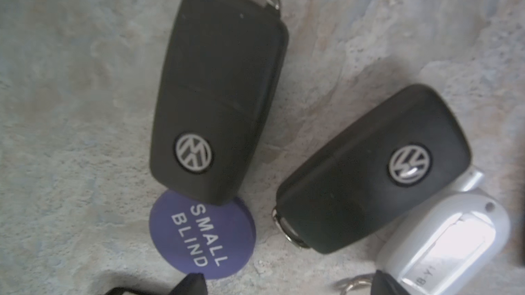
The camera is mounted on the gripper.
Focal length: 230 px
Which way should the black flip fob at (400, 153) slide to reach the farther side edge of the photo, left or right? left
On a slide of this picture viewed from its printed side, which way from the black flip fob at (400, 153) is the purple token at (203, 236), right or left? left
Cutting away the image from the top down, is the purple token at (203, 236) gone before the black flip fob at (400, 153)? no
